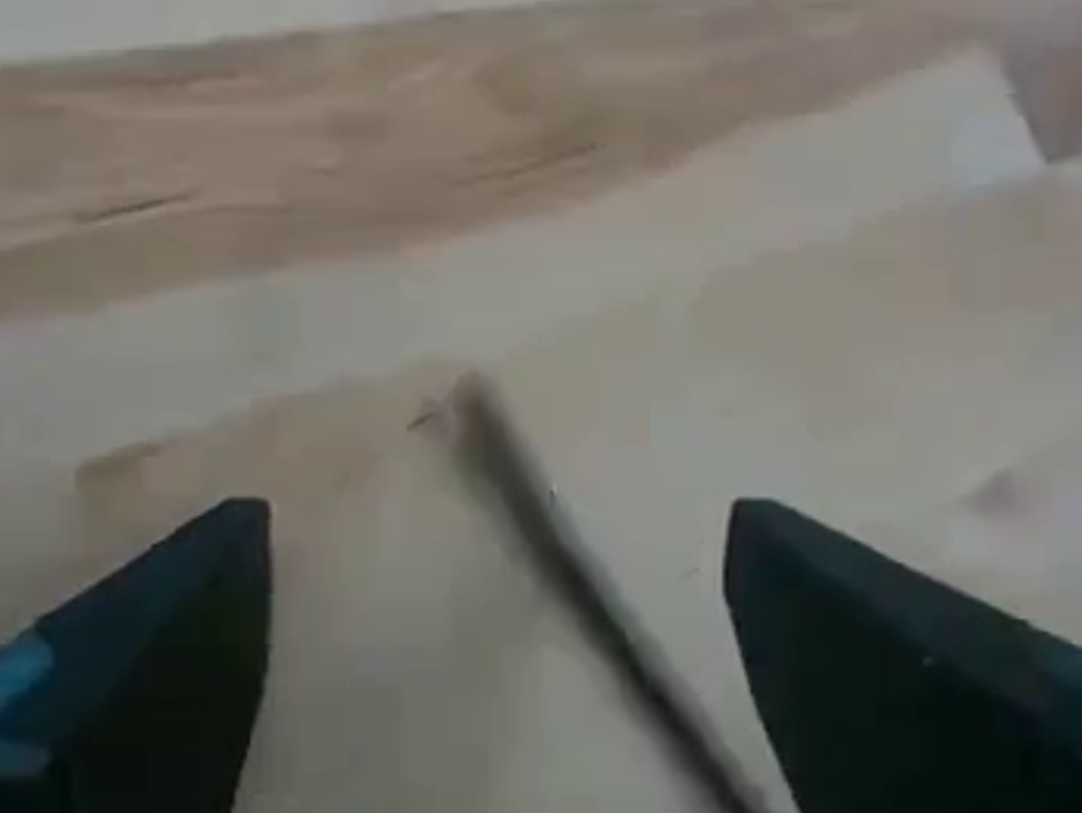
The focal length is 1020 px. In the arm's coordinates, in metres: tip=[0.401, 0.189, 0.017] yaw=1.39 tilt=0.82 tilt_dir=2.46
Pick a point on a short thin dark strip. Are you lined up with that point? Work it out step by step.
Short thin dark strip: at (486, 439)
Where the gripper would land if lowered vertically: (460, 554)
Error right in the image ≈ 0.004 m
Error up in the image ≈ 0.014 m
Image right, in the arm's axes = (cos(yaw), sin(yaw)) = (cos(1.39), sin(1.39)) = (0.180, 0.984)
Image up, in the arm's axes = (-sin(yaw), cos(yaw)) = (-0.984, 0.180)
Move = error right × image right + error up × image up = 0.004 × (0.180, 0.984) + 0.014 × (-0.984, 0.180) = (-0.013, 0.006) m
New position = tip + move = (0.401, 0.189) + (-0.013, 0.006) = (0.388, 0.195) m
Length of the move = √((-0.013)² + 0.006²) = 0.014 m
Lined up (within 0.02 m)? 0.014 < 0.02, so yes
